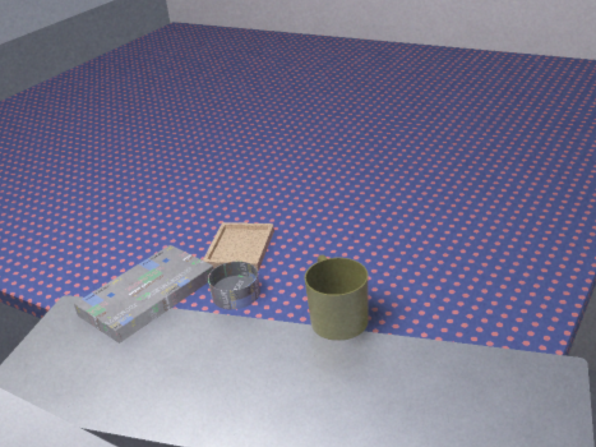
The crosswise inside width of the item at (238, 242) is 70 millimetres.
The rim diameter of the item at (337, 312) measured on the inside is 73 millimetres.
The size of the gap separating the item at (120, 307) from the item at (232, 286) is 17 millimetres.
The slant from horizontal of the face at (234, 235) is 1°.
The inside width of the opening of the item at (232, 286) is 64 millimetres.
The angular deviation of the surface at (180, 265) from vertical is 90°.
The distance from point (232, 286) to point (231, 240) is 118 millimetres.
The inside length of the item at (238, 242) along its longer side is 93 millimetres.
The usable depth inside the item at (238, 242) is 8 millimetres.
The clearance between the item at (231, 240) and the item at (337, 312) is 101 millimetres.
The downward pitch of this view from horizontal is 32°.
